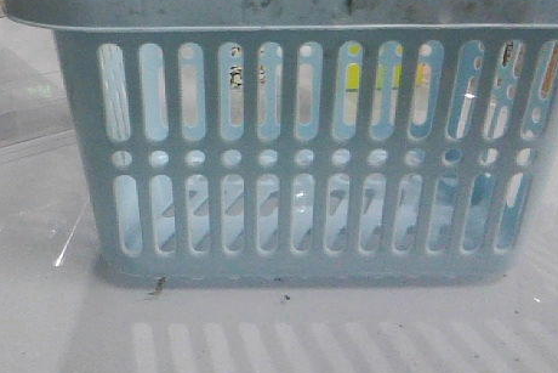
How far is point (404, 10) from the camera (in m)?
0.256
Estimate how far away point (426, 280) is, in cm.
36.0
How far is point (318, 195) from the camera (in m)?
0.320
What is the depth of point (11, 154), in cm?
51.4
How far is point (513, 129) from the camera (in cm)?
30.5
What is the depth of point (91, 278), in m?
0.363
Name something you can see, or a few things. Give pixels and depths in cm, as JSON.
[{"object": "orange corn snack box", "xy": [550, 77], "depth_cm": 29.4}]
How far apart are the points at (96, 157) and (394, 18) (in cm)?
16.6
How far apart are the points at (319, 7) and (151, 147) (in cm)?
11.4
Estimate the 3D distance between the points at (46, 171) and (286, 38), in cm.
28.3
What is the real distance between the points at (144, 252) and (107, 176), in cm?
5.1
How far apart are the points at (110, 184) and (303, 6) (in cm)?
14.3
